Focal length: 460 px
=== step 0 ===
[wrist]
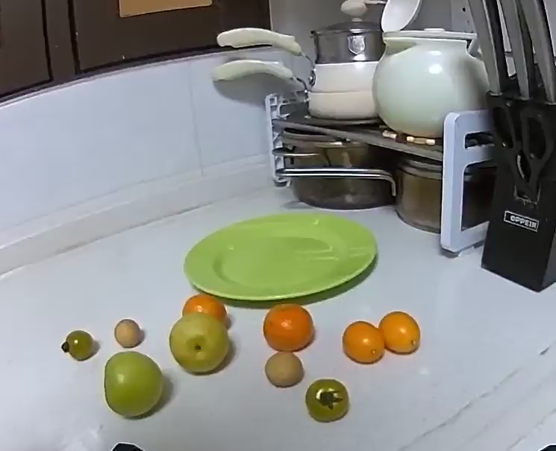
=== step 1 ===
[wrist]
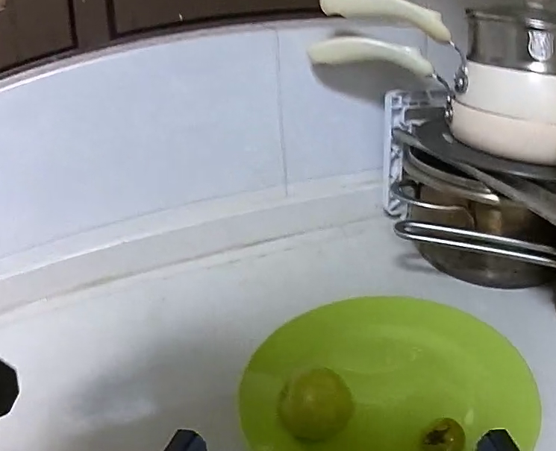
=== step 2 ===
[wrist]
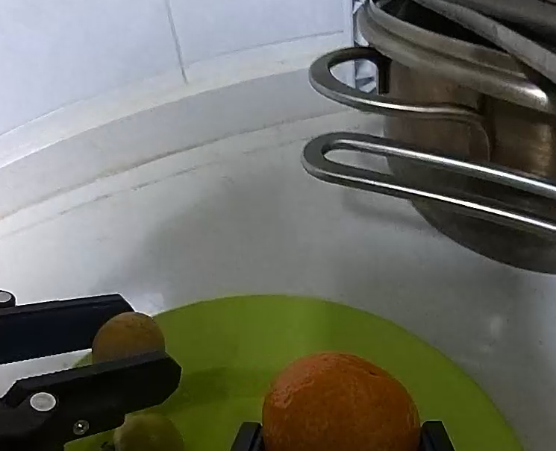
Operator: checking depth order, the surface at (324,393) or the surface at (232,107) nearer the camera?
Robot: surface at (324,393)
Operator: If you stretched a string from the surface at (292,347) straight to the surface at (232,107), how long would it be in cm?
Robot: 20.7
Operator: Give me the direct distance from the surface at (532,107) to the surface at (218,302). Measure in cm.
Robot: 15.2
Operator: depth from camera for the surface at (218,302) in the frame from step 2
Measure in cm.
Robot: 20.2
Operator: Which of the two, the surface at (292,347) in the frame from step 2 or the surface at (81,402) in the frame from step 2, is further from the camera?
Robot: surface at (292,347) in the frame from step 2
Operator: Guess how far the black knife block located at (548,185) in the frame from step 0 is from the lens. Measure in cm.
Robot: 39.3
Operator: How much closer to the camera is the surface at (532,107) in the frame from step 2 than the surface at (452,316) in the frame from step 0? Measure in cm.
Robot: 25.3
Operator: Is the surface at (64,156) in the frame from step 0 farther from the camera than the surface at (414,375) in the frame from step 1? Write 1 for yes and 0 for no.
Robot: 1
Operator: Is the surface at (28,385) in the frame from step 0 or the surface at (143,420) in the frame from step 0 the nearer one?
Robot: surface at (143,420) in the frame from step 0
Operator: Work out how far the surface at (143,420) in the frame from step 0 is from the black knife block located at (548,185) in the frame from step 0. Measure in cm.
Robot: 41.8
